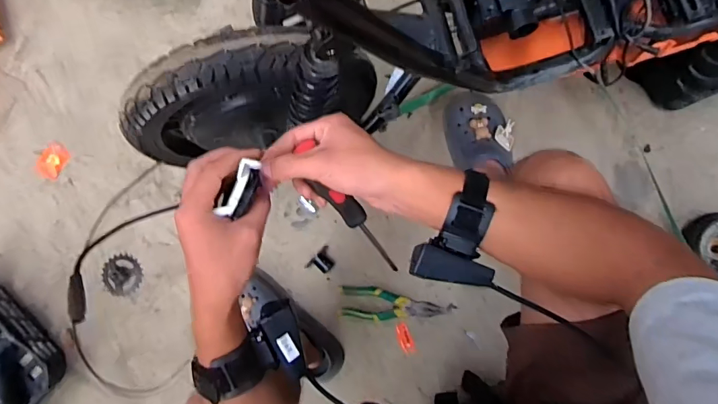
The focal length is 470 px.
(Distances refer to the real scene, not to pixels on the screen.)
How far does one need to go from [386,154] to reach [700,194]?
0.787 m

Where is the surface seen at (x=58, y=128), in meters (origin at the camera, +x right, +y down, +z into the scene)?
(-0.655, -0.161, 1.017)

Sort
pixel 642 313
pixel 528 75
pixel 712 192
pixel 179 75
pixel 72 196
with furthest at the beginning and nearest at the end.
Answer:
pixel 72 196 > pixel 712 192 > pixel 528 75 > pixel 179 75 > pixel 642 313

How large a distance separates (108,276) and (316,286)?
1.424ft

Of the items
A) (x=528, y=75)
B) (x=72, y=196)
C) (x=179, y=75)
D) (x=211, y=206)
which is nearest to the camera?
(x=211, y=206)

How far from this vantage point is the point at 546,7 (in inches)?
26.17

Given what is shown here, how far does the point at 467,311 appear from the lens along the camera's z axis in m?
0.887

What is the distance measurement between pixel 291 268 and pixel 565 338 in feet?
1.861

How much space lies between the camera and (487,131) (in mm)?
849

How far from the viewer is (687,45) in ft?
2.253

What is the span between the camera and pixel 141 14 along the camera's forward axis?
1.021 m

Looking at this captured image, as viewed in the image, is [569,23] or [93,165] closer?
[569,23]

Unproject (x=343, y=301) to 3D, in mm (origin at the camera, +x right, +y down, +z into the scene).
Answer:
(-29, 192, 895)

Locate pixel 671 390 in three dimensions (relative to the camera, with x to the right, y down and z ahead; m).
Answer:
(0.196, 0.118, 0.293)

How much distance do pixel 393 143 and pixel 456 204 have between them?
539 mm

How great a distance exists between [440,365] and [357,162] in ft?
2.010

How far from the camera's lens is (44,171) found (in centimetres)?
99.7

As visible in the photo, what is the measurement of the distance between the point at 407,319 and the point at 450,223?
0.541 meters

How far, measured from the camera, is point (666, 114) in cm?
88.8

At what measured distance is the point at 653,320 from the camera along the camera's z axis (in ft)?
1.072

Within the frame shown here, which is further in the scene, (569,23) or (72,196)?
(72,196)

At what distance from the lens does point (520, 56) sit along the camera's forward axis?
69.6 centimetres

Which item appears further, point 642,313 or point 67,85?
point 67,85
